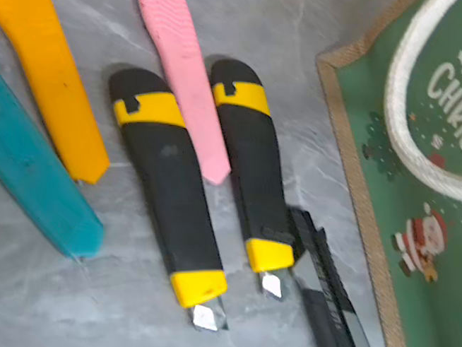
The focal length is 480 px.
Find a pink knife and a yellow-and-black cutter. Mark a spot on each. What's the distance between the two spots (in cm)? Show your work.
Pink knife: pixel (167, 18), depth ≈ 33.8 cm
Yellow-and-black cutter: pixel (153, 130), depth ≈ 29.3 cm
Gap across the image ≈ 7.4 cm
Depth gap = 33.8 − 29.3 = 4.5 cm
Total distance = √(gap across the image² + depth gap²) = √(7.4² + 4.5²) = 8.7 cm
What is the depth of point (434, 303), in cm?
32.9
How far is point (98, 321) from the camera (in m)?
0.251
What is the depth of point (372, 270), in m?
0.356
